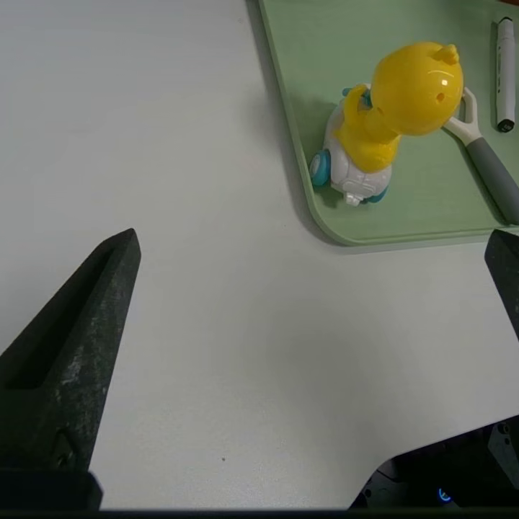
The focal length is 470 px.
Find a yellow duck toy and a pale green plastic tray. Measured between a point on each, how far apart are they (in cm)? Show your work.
Yellow duck toy: pixel (408, 103), depth ≈ 26.5 cm
Pale green plastic tray: pixel (334, 37), depth ≈ 40.6 cm
Offset in the image plane ≈ 10.7 cm
Depth offset = 40.6 − 26.5 = 14.1 cm
Total distance = √(offset in the image plane² + depth offset²) = √(10.7² + 14.1²) = 17.7 cm
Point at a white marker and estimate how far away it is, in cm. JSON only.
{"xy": [507, 33], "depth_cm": 49.5}
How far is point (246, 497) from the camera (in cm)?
26.0
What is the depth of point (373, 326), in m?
0.33
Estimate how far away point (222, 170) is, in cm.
32.2
